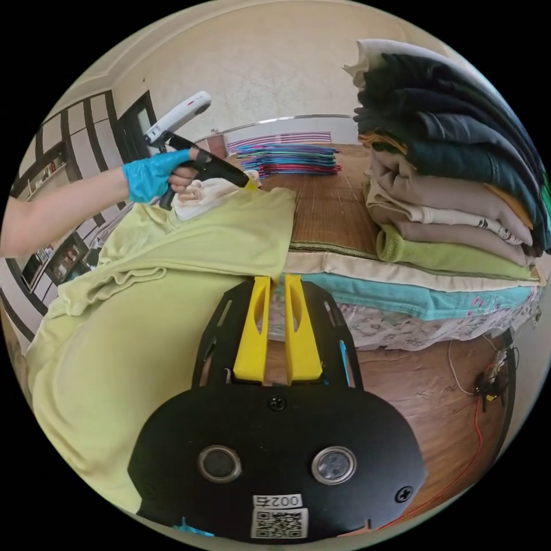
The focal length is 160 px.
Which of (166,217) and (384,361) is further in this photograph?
(384,361)

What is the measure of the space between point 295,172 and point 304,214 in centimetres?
37.2

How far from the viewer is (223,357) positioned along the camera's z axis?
0.208ft

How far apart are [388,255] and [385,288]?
0.155 feet

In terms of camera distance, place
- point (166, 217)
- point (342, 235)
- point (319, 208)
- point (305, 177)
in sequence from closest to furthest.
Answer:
1. point (342, 235)
2. point (319, 208)
3. point (166, 217)
4. point (305, 177)

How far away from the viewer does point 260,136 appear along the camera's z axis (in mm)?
1550

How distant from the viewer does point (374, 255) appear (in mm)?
216

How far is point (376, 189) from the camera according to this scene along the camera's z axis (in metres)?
0.240

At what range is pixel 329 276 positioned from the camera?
20.9 centimetres

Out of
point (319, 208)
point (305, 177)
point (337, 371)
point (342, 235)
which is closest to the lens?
point (337, 371)

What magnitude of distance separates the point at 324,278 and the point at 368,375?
614mm

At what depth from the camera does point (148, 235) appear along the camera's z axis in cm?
35.0

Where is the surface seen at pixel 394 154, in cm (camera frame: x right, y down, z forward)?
(16.7, -17.5, 15.1)

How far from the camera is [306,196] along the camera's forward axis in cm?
37.4

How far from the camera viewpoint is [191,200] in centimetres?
41.7

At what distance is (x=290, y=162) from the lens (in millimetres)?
505

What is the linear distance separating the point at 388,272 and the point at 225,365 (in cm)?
23.2

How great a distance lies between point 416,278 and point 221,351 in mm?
267

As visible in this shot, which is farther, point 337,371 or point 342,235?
point 342,235

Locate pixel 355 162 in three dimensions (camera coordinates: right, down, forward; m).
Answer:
(0.416, -0.607, 0.663)

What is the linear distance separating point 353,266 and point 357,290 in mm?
34

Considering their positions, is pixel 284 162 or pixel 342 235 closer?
pixel 342 235

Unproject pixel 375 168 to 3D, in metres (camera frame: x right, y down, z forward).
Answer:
(0.203, -0.224, 0.248)
